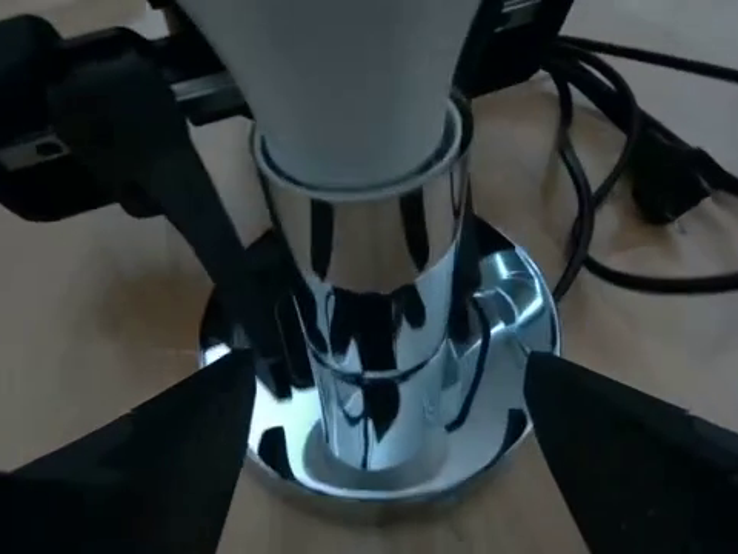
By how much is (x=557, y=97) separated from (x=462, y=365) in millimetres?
169

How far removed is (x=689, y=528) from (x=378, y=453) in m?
0.08

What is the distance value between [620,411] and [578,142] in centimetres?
18.2

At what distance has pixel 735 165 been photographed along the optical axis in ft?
0.69

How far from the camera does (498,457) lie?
132 mm

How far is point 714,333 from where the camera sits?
0.532ft

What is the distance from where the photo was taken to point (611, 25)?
0.966ft

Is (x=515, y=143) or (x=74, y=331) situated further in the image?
(x=515, y=143)

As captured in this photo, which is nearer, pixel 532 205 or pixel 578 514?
pixel 578 514

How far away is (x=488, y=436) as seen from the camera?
136 mm

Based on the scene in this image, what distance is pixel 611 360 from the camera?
0.16 metres

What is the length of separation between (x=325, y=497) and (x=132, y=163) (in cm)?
10.4

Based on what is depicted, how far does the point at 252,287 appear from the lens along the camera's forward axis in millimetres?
135

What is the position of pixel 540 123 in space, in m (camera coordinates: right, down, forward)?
(0.081, -0.073, 0.239)

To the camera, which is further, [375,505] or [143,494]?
[375,505]

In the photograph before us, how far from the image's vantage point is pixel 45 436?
0.15 m

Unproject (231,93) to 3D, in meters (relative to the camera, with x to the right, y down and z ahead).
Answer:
(-0.043, -0.058, 0.152)
